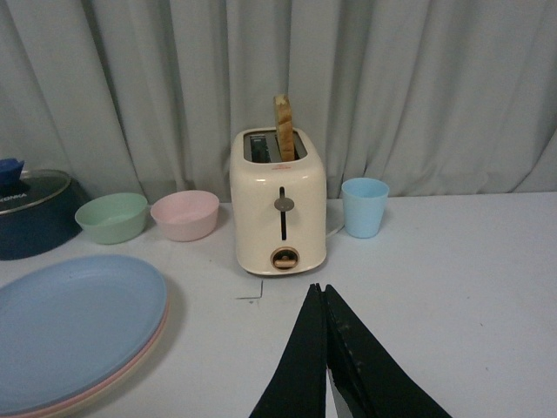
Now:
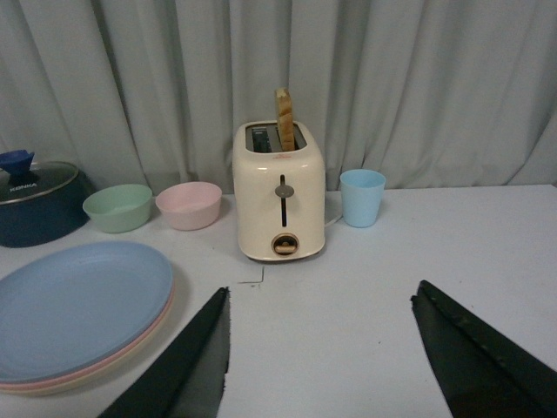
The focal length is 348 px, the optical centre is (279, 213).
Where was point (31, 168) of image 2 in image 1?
[21, 177]
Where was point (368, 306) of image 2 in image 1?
[372, 325]
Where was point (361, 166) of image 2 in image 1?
[363, 174]
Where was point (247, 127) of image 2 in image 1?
[245, 135]
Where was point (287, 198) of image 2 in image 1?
[287, 212]
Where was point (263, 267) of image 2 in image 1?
[262, 281]
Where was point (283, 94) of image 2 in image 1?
[282, 101]
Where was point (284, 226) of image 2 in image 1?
[283, 240]
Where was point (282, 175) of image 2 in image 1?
[281, 187]
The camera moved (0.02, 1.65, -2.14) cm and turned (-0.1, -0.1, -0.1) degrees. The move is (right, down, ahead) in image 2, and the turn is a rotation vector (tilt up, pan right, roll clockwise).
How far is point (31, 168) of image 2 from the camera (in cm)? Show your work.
Match in image 1: (21, 177)
Lens distortion: small
With the camera's turn undone = (21, 177) rotated by (0.1, 0.1, 0.1) degrees = (22, 176)
Parallax in x = 22 - 31 = -9 px, too small to triangulate
Depth ~ 64.1 cm
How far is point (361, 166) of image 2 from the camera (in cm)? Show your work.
Match in image 1: (363, 174)
Lens distortion: small
With the camera's turn undone = (363, 174) rotated by (0.1, 0.1, 0.1) degrees = (364, 174)
Parallax in y = 174 - 166 = 8 px, too small to triangulate
Depth ~ 69.2 cm
